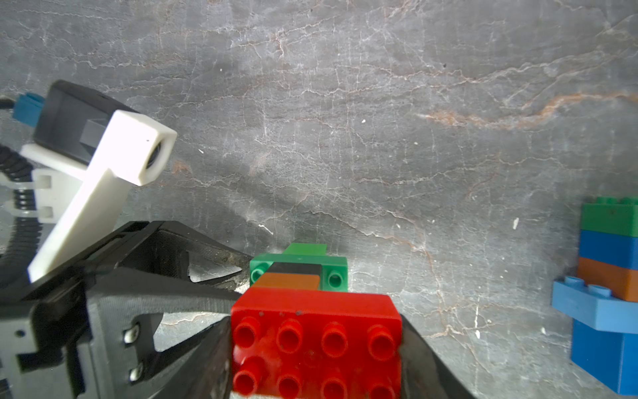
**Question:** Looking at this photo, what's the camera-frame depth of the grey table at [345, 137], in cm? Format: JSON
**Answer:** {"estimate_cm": 19.4}

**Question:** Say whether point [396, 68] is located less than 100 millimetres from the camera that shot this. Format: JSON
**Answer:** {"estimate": false}

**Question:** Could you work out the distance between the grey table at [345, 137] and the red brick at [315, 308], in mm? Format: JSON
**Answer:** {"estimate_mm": 143}

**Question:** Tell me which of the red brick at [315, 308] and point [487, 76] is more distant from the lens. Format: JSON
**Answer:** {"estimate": "point [487, 76]"}

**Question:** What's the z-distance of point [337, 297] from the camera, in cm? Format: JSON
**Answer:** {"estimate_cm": 9.2}

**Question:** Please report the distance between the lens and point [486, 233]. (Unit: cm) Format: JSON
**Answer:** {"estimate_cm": 18.2}

